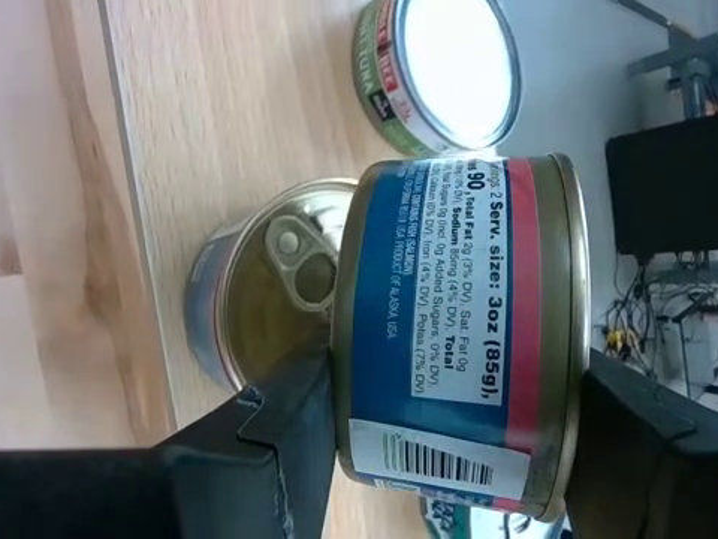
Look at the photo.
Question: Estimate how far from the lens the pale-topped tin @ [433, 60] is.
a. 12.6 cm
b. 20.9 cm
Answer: b

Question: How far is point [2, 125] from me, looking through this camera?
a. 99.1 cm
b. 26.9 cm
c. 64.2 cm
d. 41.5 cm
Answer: b

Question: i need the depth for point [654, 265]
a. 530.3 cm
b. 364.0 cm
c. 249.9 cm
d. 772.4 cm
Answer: c

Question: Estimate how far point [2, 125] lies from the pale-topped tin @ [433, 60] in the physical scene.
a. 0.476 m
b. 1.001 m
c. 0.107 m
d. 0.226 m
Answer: d

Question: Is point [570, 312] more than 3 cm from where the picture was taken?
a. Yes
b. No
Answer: a

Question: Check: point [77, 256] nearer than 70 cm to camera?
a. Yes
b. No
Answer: a

